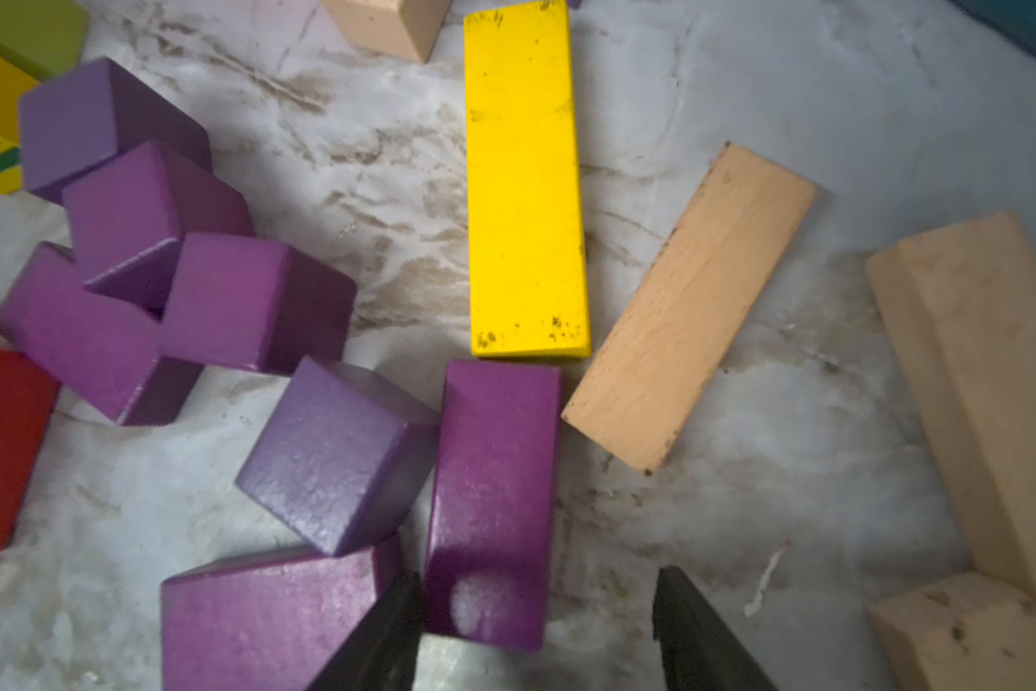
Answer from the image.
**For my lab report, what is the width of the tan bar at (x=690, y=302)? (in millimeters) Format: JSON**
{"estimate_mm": 24}

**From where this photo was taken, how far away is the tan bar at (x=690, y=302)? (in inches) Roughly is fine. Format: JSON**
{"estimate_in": 4}

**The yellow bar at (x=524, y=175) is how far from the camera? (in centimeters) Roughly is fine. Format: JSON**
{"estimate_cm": 11}

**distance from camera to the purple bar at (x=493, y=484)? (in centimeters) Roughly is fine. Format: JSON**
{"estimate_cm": 10}

